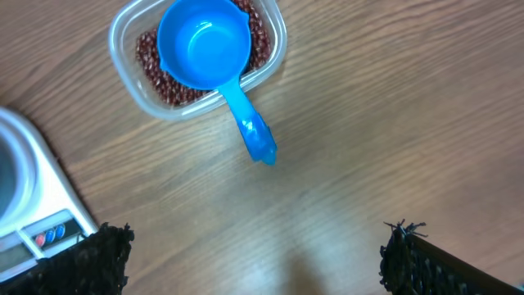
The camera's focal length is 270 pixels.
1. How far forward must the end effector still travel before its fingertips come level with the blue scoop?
Approximately 23.2 cm.
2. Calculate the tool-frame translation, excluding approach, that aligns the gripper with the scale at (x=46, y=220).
Left 26.5 cm and down 14.8 cm.
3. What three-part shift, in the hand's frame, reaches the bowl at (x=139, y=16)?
Left 11.5 cm, up 7.9 cm and forward 20.6 cm.
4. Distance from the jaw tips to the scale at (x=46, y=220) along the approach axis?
Approximately 18.4 cm.
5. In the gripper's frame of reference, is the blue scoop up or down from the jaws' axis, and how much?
Up 6.1 cm.
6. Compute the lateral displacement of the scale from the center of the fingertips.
Left 26.5 cm.
